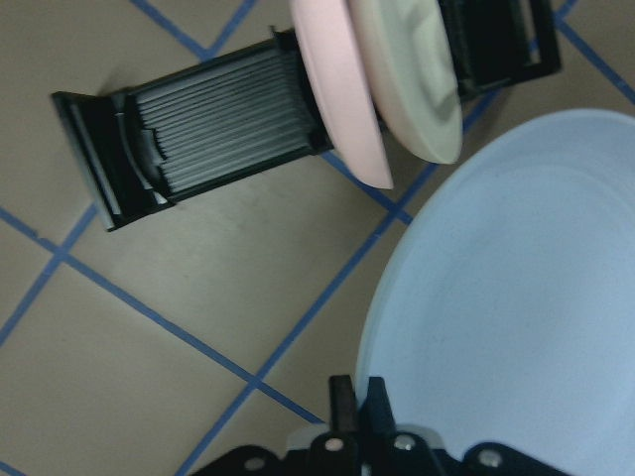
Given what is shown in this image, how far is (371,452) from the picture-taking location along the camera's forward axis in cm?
12.2

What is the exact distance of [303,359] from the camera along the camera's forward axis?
0.502m

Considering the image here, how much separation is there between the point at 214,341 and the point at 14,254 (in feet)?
0.708

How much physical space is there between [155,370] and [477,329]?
391mm

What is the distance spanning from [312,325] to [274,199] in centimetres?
14.2

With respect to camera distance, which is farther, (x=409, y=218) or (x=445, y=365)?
(x=409, y=218)

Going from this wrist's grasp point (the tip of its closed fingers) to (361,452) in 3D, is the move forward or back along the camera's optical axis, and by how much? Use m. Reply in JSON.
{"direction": "back", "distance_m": 0.036}

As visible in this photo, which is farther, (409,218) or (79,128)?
(409,218)

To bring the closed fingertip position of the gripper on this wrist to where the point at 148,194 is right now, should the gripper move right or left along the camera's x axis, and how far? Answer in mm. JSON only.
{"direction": "left", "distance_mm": 169}

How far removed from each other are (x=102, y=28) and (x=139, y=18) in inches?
1.37

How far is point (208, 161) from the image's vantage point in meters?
0.425

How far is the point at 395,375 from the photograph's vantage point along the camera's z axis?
19.3 cm

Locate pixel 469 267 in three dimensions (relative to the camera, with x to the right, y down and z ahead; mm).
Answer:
(64, 12, 197)

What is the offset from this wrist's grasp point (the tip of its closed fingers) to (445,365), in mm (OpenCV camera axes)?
(43, -2, 43)

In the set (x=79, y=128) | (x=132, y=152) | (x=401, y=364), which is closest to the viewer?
(x=401, y=364)

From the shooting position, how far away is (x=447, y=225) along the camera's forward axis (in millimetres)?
186

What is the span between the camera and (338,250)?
0.480 m

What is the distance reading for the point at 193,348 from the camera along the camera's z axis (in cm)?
48.9

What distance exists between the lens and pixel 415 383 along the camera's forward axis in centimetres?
19.8

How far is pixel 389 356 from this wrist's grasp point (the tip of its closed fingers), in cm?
3.5

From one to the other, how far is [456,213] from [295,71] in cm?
28.1

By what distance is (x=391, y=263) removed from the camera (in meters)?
0.182

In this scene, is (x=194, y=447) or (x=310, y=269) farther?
(x=194, y=447)

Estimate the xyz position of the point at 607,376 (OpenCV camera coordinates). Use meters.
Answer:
(0.143, 0.068, 0.228)

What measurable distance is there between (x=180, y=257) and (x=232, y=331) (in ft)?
0.316

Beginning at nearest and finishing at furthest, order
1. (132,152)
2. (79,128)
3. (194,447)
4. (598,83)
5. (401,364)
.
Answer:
1. (401,364)
2. (79,128)
3. (132,152)
4. (598,83)
5. (194,447)

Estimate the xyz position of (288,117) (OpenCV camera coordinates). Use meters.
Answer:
(-0.029, -0.113, 0.423)
